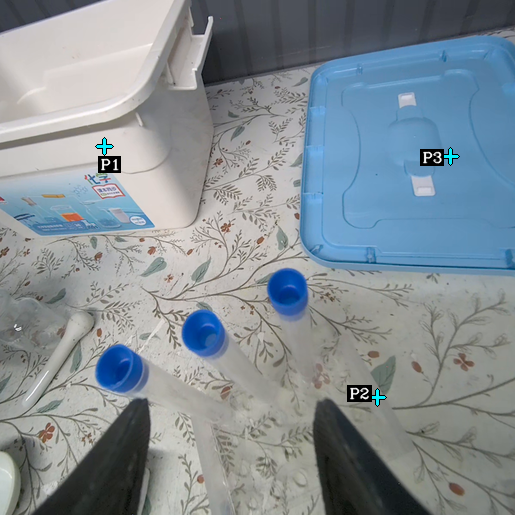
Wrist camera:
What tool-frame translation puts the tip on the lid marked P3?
23.9 centimeters right, 3.3 centimeters up and 25.5 centimeters forward
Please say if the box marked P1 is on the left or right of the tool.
left
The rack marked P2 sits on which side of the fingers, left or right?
right
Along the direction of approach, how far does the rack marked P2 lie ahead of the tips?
8.8 centimeters
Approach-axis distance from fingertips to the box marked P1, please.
19.9 centimeters
